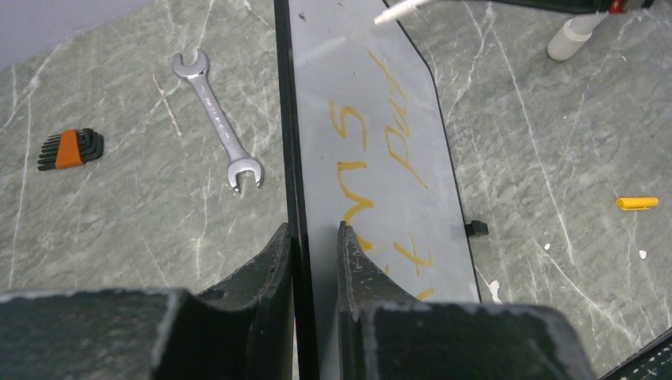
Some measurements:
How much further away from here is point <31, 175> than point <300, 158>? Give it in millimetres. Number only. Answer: 289
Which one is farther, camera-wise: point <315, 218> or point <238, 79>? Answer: point <238, 79>
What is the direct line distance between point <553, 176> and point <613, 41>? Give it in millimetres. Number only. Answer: 226
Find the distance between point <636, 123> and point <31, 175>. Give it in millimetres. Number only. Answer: 766
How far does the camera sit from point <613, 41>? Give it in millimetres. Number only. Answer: 463
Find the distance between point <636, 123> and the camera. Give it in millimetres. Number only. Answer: 428
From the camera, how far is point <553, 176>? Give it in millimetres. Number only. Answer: 412
